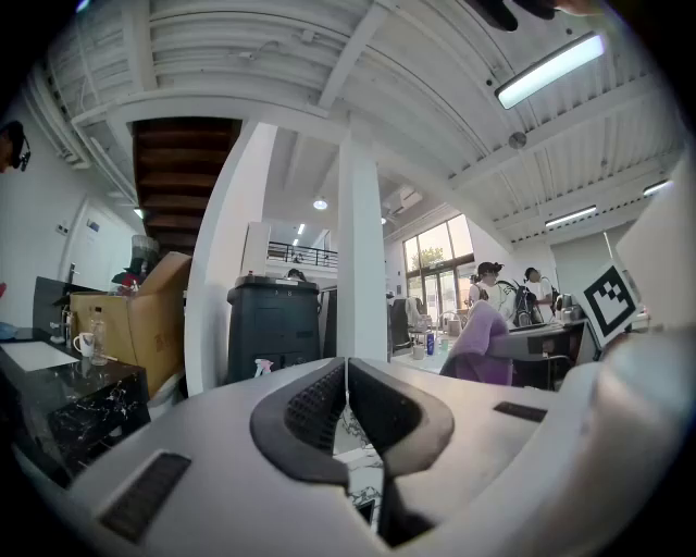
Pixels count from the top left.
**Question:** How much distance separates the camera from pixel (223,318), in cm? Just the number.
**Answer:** 102.3

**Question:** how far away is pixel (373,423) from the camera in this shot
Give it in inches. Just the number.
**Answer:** 3.0

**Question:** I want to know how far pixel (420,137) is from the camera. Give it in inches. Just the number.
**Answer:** 53.3

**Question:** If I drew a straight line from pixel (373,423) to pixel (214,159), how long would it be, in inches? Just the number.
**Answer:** 87.2

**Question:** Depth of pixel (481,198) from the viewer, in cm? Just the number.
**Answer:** 208.4

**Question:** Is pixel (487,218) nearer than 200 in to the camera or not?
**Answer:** Yes.

